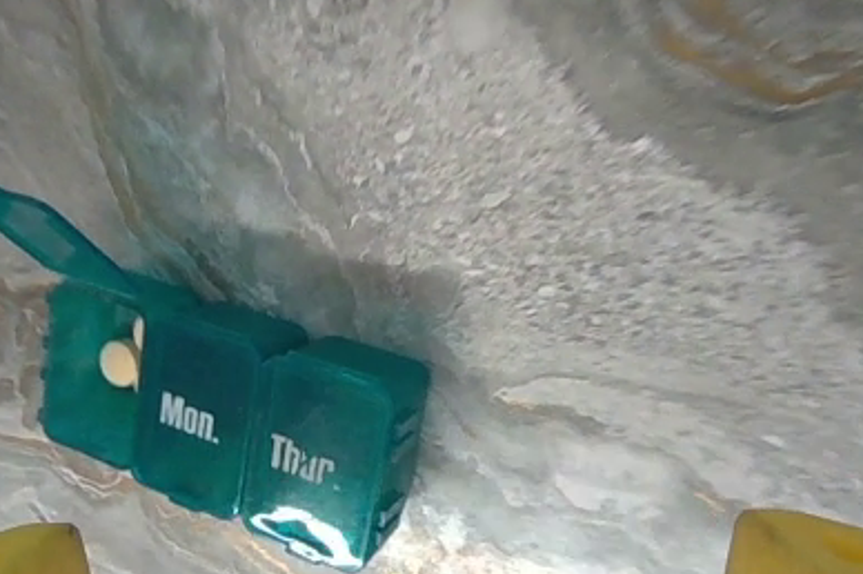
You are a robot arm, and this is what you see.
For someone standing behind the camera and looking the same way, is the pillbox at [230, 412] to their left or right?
Left.
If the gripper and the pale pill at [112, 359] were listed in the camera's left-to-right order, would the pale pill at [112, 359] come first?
Yes.
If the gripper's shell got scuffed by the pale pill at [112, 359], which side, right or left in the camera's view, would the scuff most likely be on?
Left.
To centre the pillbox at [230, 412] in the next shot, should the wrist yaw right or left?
Left.
